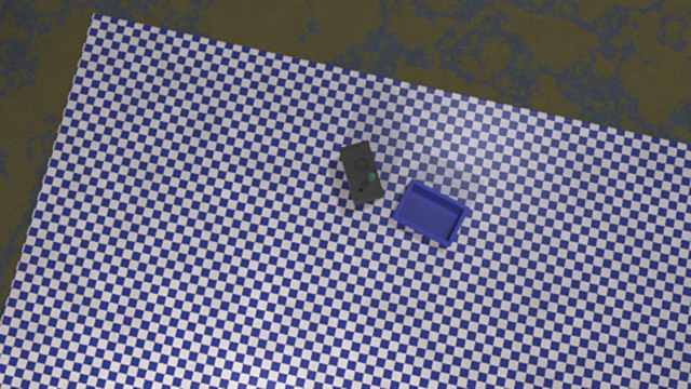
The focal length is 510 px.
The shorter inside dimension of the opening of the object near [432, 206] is 0.050 meters.
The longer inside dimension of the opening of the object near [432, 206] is 0.078 meters.
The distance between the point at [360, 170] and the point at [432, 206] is 0.121 meters.
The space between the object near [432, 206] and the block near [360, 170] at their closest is 0.025 meters.
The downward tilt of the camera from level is 83°.
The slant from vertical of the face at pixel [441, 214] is 90°.
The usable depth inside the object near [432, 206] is 0.021 meters.
